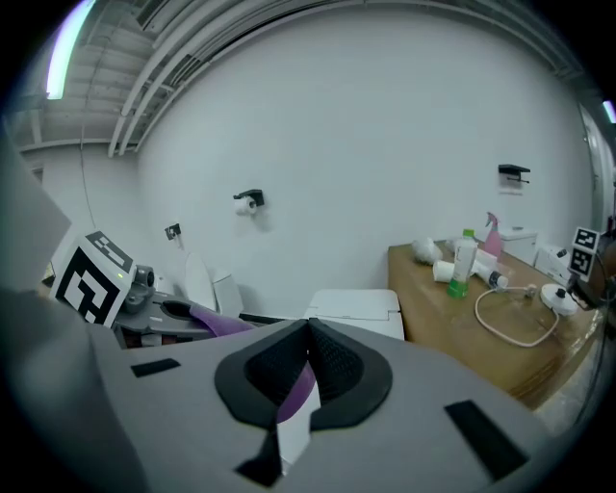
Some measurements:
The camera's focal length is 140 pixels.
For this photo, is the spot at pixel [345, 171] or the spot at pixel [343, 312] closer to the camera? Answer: The spot at pixel [343, 312]
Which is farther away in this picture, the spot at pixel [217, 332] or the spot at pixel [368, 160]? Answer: The spot at pixel [368, 160]
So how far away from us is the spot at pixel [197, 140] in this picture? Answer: 86.2cm
